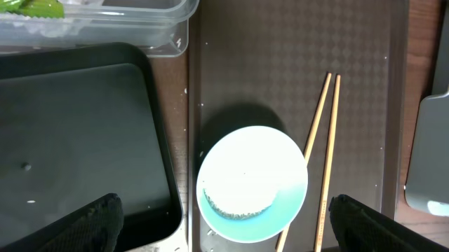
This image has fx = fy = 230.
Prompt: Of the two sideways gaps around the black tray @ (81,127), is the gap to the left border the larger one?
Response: no

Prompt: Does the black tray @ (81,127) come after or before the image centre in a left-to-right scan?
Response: before

